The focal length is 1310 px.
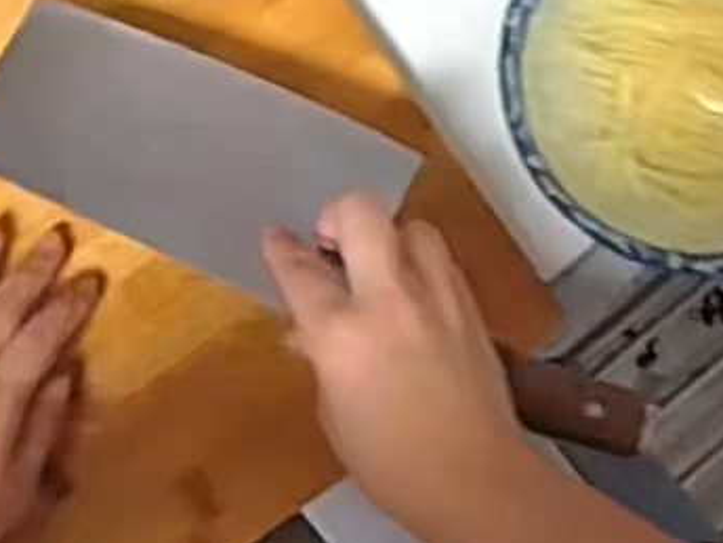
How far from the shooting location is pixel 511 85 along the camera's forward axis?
0.574 meters

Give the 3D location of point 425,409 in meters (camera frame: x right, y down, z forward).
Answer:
(0.023, 0.049, 0.465)

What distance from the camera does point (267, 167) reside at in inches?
22.37

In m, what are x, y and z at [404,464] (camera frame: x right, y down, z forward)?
(0.015, 0.068, 0.464)

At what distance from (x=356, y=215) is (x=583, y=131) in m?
0.149

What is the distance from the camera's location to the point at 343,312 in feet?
1.551

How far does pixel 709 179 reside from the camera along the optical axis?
1.975 ft

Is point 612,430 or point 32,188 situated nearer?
point 612,430

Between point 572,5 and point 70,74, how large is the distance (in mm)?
228

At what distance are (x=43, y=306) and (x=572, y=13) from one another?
270mm

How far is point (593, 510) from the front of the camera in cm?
45.0

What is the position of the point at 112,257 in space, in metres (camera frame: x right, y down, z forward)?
(-0.114, -0.006, 0.597)

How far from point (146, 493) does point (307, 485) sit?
0.073 metres

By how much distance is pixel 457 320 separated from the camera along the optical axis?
496 mm

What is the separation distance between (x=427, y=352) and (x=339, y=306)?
0.038 metres

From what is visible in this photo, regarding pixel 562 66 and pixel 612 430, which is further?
pixel 562 66

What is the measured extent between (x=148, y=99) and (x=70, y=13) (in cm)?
5.1

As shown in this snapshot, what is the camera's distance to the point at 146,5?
0.612 m

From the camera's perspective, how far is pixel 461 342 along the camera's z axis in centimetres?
49.3

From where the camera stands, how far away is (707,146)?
59.6cm

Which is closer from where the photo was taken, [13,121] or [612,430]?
[612,430]
